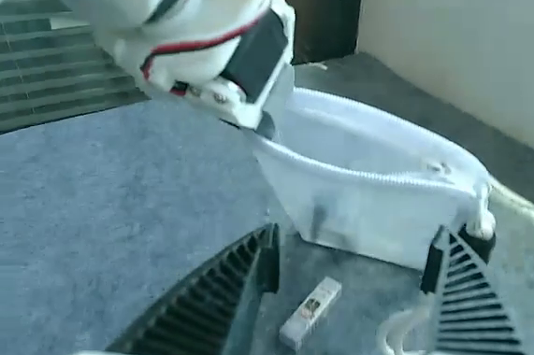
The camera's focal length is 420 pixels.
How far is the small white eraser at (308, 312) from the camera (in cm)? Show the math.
Actual size ≈ 6.0 cm
Edges: (285, 344), (333, 279)
Size in pixels = √((333 - 285)² + (344 - 279)²) = 81 px
Distance from the camera = focal length · actual size / size in pixels = 420 · 6.0 / 81 = 31.1 cm
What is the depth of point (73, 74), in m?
0.645
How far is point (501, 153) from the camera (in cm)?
49.7
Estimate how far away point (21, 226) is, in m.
0.399
